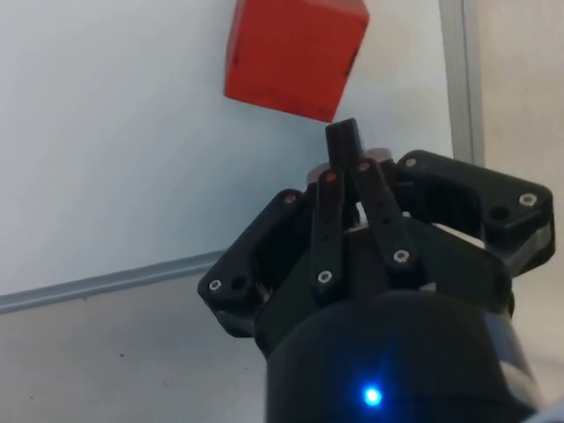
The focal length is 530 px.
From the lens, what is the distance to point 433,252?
14.0cm

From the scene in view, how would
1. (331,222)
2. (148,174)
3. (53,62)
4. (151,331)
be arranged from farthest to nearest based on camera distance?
(151,331)
(148,174)
(53,62)
(331,222)

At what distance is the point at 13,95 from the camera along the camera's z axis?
0.288 m

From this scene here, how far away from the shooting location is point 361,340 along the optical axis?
4.34 inches

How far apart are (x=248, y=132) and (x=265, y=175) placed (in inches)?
1.26

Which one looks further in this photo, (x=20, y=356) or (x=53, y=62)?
(x=20, y=356)

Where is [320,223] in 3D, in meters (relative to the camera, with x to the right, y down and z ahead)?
(0.011, 0.001, 0.160)

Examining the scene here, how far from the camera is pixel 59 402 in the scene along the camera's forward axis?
0.502m

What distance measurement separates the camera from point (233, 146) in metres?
0.312

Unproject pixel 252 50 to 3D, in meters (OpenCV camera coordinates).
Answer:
(-0.013, -0.069, 0.216)

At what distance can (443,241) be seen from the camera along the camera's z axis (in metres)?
0.143

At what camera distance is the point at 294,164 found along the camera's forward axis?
32.1 cm

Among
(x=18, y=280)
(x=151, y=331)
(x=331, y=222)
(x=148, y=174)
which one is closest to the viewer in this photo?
(x=331, y=222)

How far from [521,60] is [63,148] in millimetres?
257

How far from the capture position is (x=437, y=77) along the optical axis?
28.7 cm

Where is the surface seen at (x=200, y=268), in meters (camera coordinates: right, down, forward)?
(-0.059, 0.033, 0.377)

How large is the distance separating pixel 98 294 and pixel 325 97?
0.255 meters

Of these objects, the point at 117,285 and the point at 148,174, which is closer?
the point at 148,174

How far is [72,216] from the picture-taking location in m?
0.346

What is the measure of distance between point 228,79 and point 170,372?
0.322 m

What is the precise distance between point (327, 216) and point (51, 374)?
0.401 meters

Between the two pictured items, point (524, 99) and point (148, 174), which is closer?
point (524, 99)

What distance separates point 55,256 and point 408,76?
0.850ft
